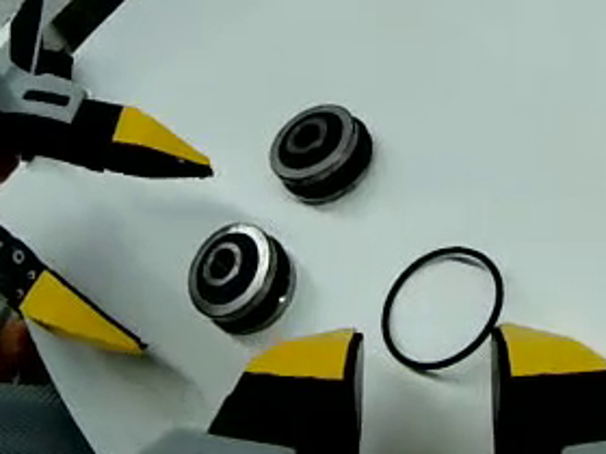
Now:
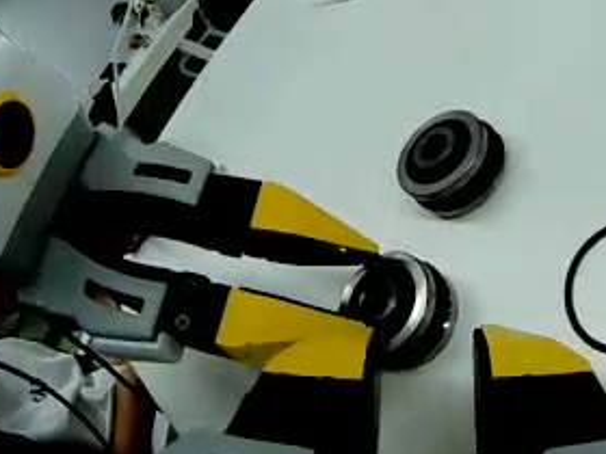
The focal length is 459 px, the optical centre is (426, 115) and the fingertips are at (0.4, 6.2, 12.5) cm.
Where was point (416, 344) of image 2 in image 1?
[249, 313]
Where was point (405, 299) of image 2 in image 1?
[247, 269]
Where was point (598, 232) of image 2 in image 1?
[432, 250]
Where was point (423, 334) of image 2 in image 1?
[257, 304]
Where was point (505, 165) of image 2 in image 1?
[369, 166]
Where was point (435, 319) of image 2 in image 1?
[271, 293]
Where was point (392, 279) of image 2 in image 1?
[240, 248]
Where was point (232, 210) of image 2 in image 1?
[99, 128]
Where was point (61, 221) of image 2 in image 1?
out of view
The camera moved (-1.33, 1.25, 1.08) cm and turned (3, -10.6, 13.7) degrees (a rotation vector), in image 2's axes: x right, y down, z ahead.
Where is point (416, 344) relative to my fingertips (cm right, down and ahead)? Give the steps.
Same point in image 1: (249, 313)
Lens distortion: too large to triangulate
Estimated depth ≈ 13.7 cm
Right of the camera ≈ -0.3 cm
Down from the camera ≈ 7.5 cm
Offset = (right, down, depth) − fingertips = (-0.3, 7.5, 13.7) − (0.4, 6.2, 12.5) = (-0.7, 1.3, 1.2) cm
Would closing now pinch that exact spot? maybe
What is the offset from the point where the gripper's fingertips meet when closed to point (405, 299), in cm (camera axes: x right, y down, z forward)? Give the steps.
Same point in image 1: (247, 269)
Lens distortion: too large to triangulate
Estimated depth ≈ 14.4 cm
Right of the camera ≈ -0.7 cm
Down from the camera ≈ 6.1 cm
Offset = (right, down, depth) − fingertips = (-0.7, 6.1, 14.4) − (0.4, 6.2, 12.5) = (-1.1, -0.1, 1.9) cm
Would closing now pinch that exact spot? no
